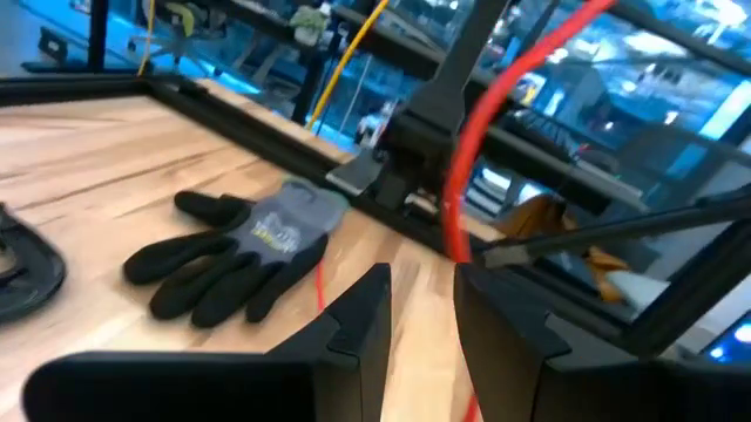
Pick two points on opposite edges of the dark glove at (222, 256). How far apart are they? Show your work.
True size: about 16.5 cm
Endpoints: (123, 266), (325, 246)
Size in pixels = sqrt((325 - 123)^2 + (266 - 246)^2) = 203 px
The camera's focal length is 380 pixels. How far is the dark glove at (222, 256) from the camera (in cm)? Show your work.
Depth = focal length * true size / size in pixels = 380 * 16.5 / 203 = 30.9 cm
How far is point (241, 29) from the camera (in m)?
2.804
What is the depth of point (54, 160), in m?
0.333
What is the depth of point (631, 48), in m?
2.789
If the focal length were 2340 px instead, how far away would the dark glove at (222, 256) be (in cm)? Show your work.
Depth = focal length * true size / size in pixels = 2340 * 16.5 / 203 = 190.2 cm
